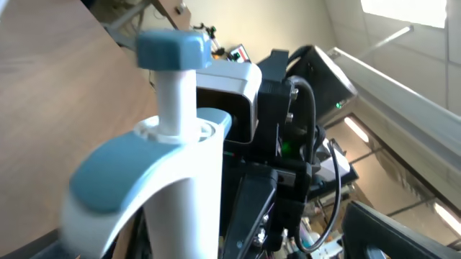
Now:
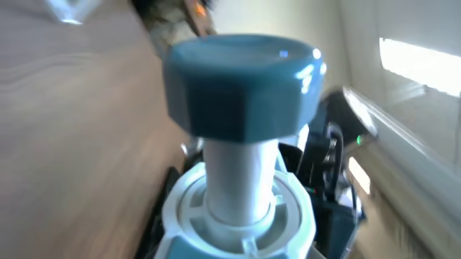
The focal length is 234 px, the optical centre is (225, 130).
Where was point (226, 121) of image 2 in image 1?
moved
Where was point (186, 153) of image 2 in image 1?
hidden
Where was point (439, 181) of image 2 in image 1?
[432, 117]
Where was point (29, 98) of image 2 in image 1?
out of view
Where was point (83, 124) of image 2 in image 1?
[30, 137]
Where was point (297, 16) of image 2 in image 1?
out of view
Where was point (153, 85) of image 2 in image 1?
[116, 77]
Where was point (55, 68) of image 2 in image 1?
out of view
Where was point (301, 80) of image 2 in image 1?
moved
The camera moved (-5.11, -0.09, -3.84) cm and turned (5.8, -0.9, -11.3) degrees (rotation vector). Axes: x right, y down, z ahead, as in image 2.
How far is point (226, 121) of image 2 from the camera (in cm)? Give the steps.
Same point in image 1: it moved, so can't triangulate
Estimated depth ≈ 5.5 cm
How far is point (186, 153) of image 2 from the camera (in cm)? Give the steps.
Same point in image 1: hidden, so can't triangulate
Estimated depth ≈ 81.6 cm
